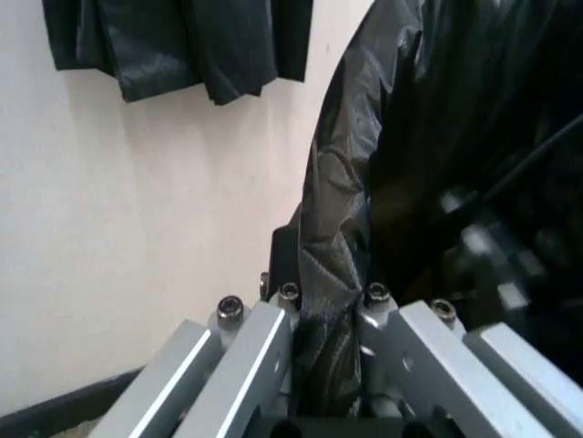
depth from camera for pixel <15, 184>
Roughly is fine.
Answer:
~326 mm
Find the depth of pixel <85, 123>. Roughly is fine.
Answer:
~339 mm
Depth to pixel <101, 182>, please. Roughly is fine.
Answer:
~368 mm
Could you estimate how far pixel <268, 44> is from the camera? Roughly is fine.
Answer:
~363 mm
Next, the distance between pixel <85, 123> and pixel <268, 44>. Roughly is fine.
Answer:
~227 mm
